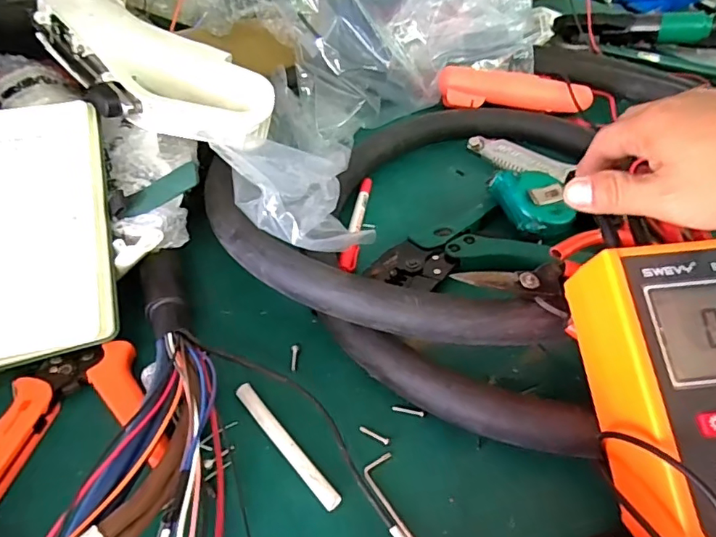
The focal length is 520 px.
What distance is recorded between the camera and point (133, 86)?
0.432 meters

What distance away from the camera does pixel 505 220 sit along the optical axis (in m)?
0.476

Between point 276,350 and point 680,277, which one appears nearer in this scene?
point 680,277

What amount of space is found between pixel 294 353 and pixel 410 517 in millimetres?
140

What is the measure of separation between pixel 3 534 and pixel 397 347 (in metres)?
0.265

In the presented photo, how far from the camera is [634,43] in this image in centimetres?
75.5

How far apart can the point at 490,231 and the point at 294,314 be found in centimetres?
19.0

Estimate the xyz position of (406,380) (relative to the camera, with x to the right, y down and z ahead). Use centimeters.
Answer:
(3.2, 7.4, 33.8)

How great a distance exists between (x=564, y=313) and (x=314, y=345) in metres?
0.178

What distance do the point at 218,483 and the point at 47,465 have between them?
4.79 inches

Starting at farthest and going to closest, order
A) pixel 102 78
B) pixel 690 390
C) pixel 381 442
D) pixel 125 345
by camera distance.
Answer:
pixel 102 78
pixel 125 345
pixel 381 442
pixel 690 390

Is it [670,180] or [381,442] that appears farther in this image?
[381,442]

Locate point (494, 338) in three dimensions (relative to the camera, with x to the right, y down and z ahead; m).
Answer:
(0.091, 0.047, 0.342)

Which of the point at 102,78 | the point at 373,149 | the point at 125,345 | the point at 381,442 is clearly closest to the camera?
the point at 381,442

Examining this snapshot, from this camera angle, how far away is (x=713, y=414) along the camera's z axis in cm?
25.0

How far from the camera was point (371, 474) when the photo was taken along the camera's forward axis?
318 millimetres

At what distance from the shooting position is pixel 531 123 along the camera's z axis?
0.573 meters

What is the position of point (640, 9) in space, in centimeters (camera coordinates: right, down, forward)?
(63.9, -58.7, 116.6)

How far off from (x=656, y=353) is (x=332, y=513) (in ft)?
0.653

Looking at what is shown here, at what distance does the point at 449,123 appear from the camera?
58.8 centimetres

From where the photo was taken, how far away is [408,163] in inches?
22.53

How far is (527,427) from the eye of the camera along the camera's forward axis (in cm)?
31.1

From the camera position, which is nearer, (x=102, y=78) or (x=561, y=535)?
(x=561, y=535)
